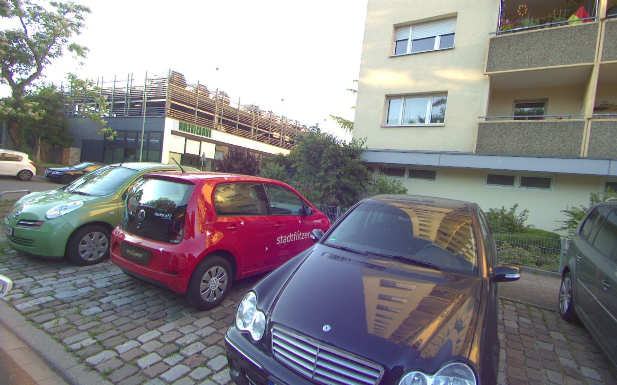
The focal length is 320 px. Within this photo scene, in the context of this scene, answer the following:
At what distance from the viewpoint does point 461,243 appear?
3.50 metres

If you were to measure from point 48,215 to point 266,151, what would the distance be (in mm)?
34340

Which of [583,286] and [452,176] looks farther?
[452,176]

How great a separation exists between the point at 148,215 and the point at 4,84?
78.8 feet

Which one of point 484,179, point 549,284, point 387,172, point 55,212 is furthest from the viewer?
point 387,172

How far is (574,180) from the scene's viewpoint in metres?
9.69

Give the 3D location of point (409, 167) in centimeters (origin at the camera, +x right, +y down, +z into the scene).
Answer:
(393, -129, 1252)

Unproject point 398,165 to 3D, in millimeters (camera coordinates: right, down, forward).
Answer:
(3577, -1389, 12739)

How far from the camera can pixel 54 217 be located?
4515mm

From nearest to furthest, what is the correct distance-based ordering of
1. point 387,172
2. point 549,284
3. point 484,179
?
point 549,284, point 484,179, point 387,172

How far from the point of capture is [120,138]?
30.4 m

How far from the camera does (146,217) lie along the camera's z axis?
134 inches

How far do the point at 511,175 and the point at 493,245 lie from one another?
877 centimetres

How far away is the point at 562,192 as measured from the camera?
9849mm

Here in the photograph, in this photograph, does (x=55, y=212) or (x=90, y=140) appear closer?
(x=55, y=212)

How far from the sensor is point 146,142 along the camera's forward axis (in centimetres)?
2860

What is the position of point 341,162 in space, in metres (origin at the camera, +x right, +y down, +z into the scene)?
(1.22, -1.43, 12.19)

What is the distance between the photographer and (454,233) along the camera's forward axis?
3494 millimetres

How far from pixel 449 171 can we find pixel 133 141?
92.8ft

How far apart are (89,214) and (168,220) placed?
6.86 feet

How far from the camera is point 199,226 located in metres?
3.40

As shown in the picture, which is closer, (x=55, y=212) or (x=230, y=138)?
(x=55, y=212)

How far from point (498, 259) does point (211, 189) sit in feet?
10.3
